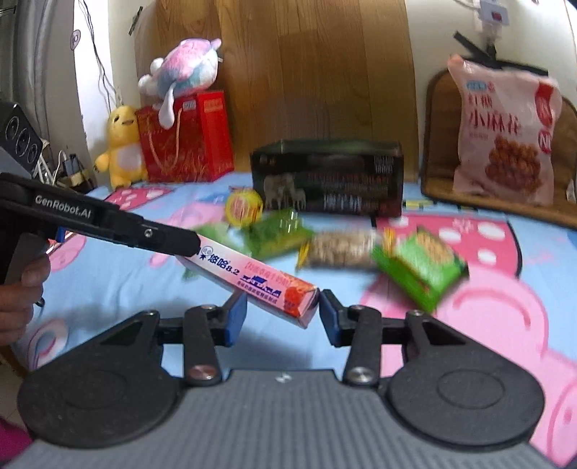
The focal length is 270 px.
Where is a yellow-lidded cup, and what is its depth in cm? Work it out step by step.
Pixel: (244, 206)
Edge pixels: (224, 208), (263, 208)
Span in the image = 263 - 224 = 39 px
Real span ≈ 4.8 cm
Distance from the camera = focal length * real span / span in the image = 270 * 4.8 / 39 = 33.2 cm
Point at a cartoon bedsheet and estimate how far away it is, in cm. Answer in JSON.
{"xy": [505, 325], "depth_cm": 14.3}
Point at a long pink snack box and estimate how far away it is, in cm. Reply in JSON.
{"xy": [252, 274], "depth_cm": 14.4}
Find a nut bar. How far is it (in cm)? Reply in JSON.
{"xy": [343, 249], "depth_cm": 24.0}
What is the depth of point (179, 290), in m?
0.233
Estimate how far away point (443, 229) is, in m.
0.280
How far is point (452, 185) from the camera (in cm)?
39.9
